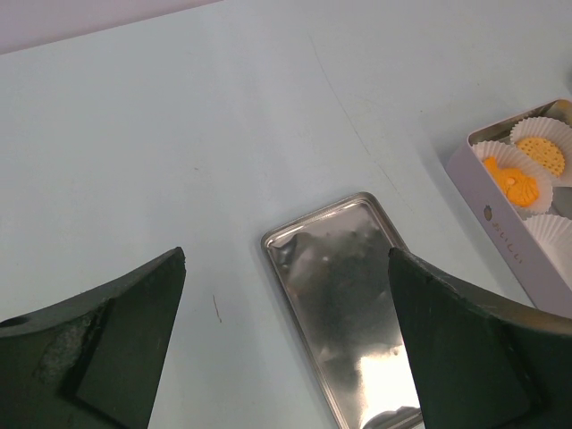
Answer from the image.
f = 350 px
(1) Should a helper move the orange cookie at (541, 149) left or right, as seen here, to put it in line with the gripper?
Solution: left
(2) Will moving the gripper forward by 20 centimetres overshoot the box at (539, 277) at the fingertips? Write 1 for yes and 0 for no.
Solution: 1
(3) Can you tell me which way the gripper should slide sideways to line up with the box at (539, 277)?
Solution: right
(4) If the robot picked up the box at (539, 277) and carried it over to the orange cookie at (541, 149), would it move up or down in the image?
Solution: up
